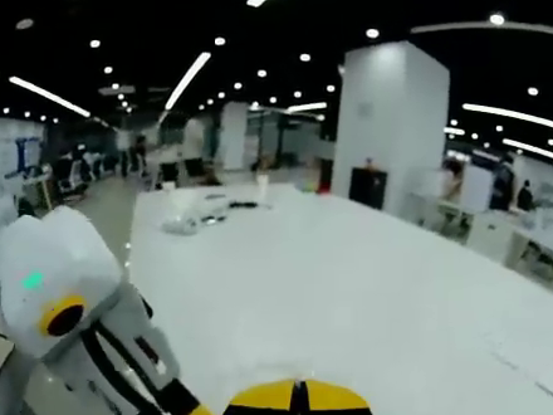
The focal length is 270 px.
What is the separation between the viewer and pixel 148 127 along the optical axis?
215.59 inches

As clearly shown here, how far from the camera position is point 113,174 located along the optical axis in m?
5.221

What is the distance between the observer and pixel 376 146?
2711 millimetres

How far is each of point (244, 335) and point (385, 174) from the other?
252.9 centimetres

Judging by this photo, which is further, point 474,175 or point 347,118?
point 347,118

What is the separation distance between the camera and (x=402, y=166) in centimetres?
259.2

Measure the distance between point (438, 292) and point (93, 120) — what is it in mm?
6886

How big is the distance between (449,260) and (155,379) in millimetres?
936

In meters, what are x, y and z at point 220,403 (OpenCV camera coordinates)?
(-0.076, 0.240, 0.262)

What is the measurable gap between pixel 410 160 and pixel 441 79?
1281 millimetres

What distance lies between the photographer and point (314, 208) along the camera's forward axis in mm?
1290

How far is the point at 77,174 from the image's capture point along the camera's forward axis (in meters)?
4.248

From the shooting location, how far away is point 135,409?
0.108 metres

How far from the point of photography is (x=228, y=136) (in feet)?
18.973

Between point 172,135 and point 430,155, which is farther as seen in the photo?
point 172,135

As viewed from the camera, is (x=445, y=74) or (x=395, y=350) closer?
(x=395, y=350)

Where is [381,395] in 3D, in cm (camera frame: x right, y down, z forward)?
(14.2, 25.4, 27.6)

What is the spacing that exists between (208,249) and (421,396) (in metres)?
0.627

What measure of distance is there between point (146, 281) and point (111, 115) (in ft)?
20.578

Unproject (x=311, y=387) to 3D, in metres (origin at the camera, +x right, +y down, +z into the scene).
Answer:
(0.013, 0.070, 0.086)

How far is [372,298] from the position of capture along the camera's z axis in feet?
1.733

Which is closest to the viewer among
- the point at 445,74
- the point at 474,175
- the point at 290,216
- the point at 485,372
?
the point at 485,372

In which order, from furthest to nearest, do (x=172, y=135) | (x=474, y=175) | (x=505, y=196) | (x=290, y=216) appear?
(x=172, y=135)
(x=505, y=196)
(x=474, y=175)
(x=290, y=216)
